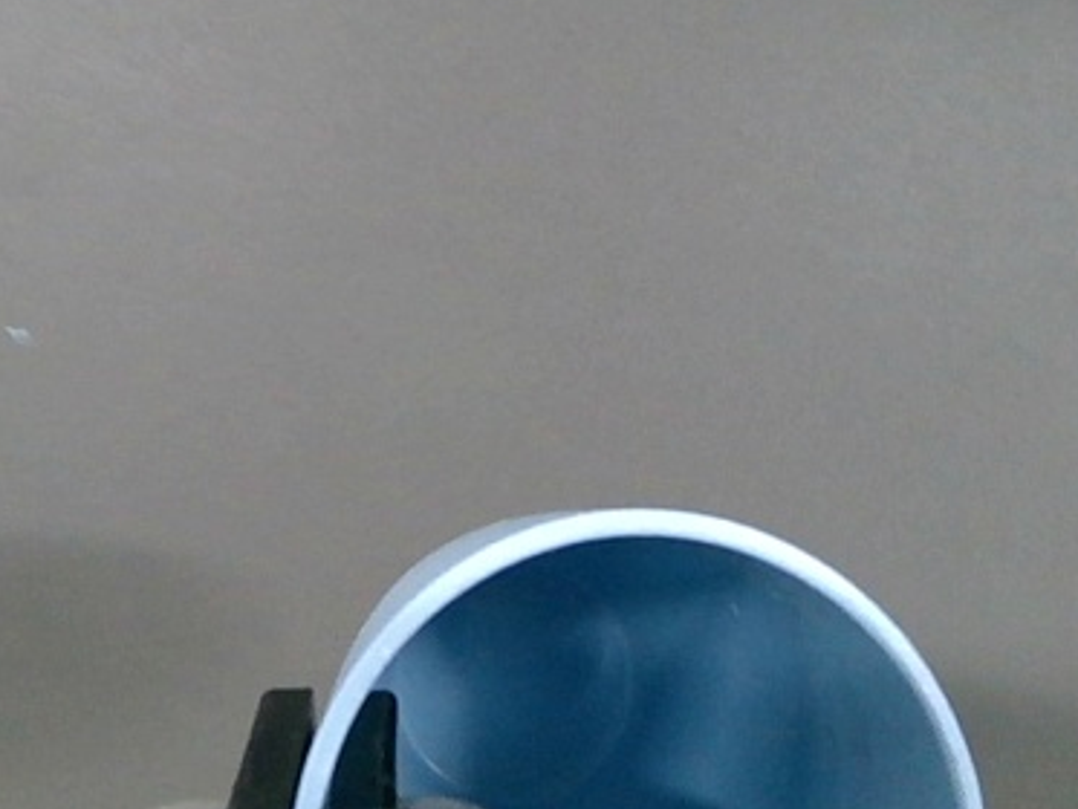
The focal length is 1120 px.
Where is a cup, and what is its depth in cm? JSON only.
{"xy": [666, 680], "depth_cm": 19.3}
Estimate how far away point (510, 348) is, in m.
0.41
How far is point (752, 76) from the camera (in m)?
0.41
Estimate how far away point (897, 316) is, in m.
0.41
